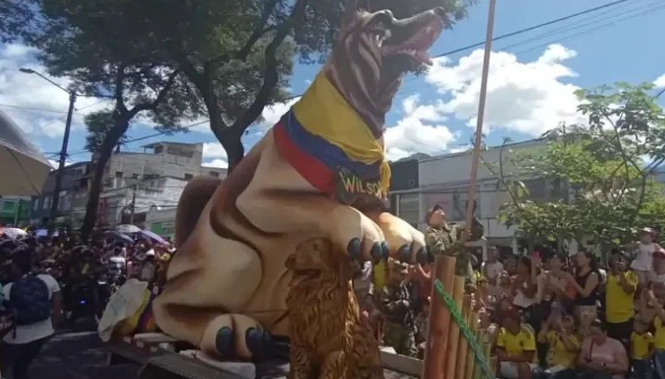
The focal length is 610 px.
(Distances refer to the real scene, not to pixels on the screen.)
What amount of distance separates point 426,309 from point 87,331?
6722 mm

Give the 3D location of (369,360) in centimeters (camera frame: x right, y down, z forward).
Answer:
(24, 111, 398)

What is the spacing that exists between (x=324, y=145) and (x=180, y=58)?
6470 millimetres

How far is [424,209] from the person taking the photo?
19.2 m

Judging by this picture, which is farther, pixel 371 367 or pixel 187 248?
pixel 187 248

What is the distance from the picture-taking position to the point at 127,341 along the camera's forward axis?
5080 mm

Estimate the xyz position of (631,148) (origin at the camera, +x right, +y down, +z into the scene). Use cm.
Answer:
(403, -55, 825)

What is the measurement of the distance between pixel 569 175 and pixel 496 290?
9.57 feet

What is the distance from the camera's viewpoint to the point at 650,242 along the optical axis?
6.48m

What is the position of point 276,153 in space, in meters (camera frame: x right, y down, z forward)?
(-0.40, -0.26, 4.42)

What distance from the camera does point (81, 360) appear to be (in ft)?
25.2

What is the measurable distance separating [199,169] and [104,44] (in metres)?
29.4

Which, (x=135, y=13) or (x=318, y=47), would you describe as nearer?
(x=135, y=13)

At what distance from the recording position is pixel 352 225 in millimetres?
3943

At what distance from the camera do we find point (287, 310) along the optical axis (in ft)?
14.7

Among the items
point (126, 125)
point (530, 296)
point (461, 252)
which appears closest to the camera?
point (461, 252)

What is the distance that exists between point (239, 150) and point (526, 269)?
5.05m

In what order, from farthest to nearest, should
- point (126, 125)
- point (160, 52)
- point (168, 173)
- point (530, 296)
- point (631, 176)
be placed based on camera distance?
point (168, 173)
point (126, 125)
point (160, 52)
point (631, 176)
point (530, 296)

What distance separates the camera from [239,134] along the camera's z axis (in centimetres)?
1013

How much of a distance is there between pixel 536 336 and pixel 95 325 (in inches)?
306

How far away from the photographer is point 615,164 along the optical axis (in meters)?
8.80

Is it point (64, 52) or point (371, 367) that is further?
point (64, 52)

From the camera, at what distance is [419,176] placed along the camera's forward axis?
776 inches
